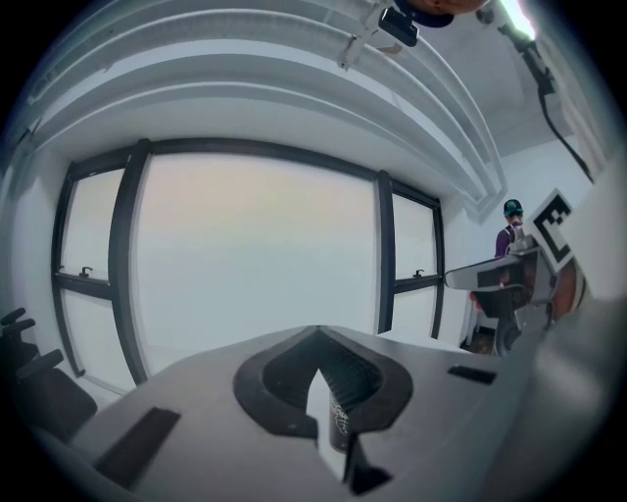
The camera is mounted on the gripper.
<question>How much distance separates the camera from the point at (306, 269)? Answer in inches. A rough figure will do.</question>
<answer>34 in.</answer>
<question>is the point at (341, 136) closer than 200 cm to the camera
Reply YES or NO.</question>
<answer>YES.</answer>
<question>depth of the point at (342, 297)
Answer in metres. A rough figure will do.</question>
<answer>0.93 m.</answer>
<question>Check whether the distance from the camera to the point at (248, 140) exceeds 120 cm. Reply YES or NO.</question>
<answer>NO.</answer>
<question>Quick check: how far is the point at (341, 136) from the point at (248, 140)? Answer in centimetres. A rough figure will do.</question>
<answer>57 cm.</answer>
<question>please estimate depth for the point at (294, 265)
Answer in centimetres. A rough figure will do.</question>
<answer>84 cm.</answer>
